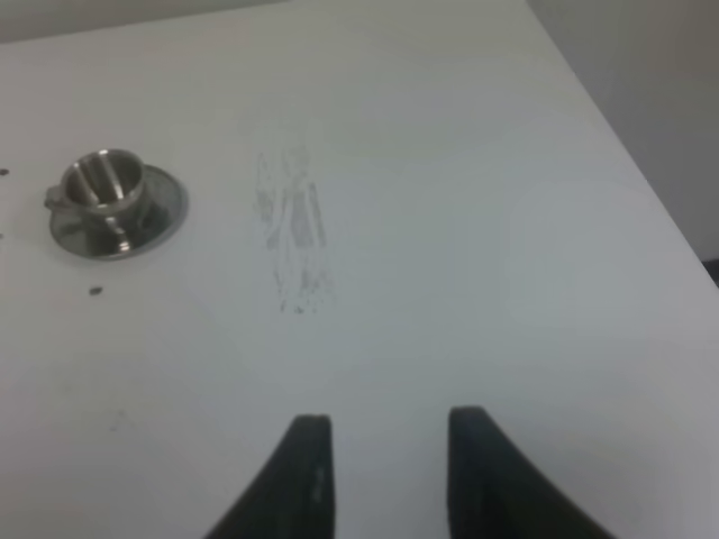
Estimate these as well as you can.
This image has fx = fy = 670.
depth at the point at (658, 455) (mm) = 362
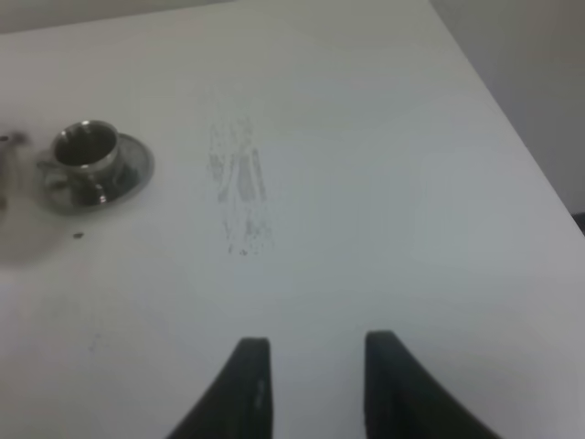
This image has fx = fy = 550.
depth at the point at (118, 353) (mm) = 379
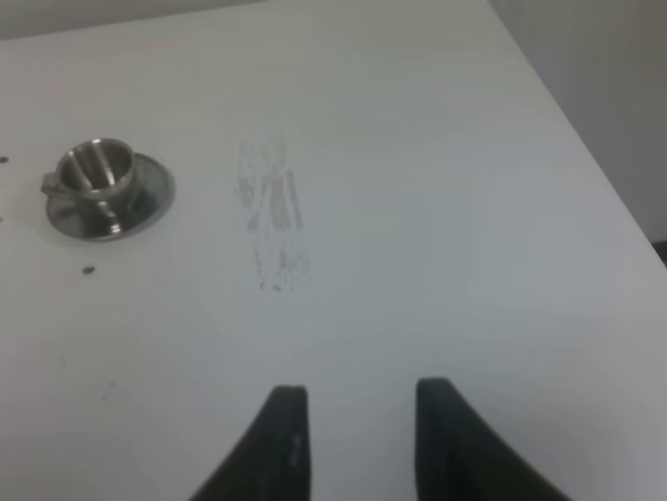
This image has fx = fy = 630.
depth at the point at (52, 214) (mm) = 474
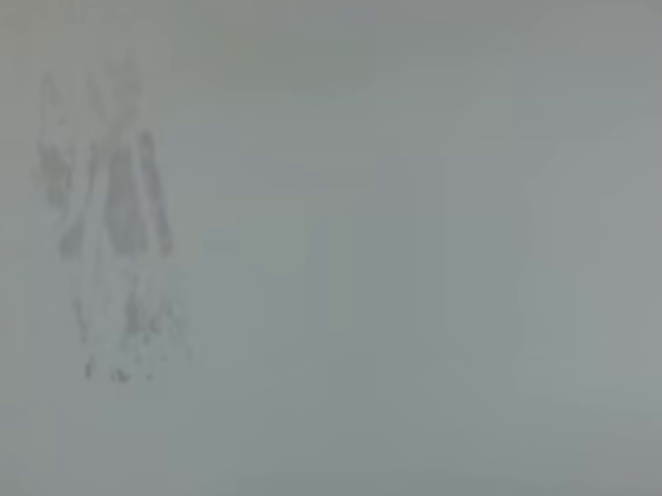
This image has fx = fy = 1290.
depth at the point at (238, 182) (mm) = 489
